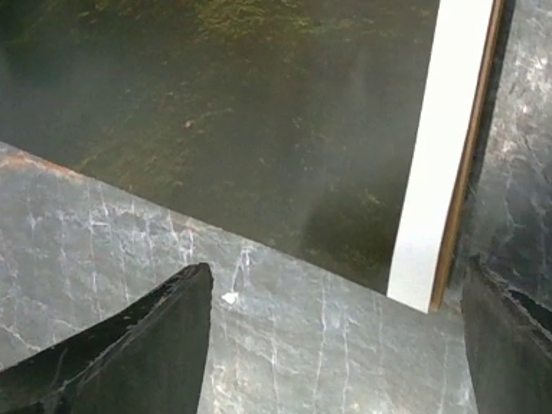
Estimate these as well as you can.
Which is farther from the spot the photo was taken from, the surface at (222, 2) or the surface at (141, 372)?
the surface at (222, 2)
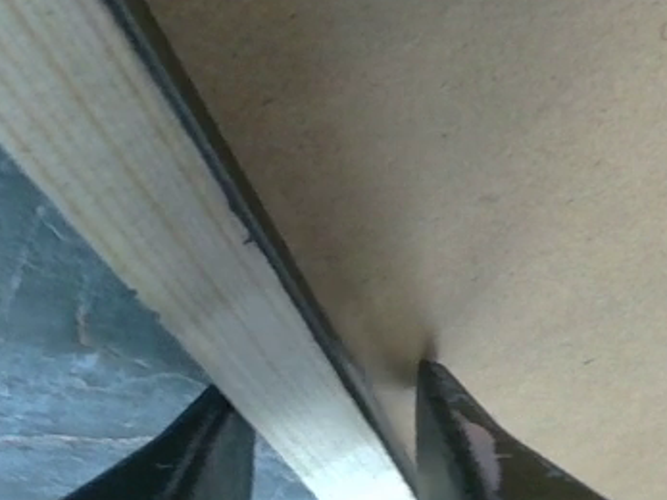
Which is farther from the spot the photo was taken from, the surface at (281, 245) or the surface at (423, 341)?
the surface at (423, 341)
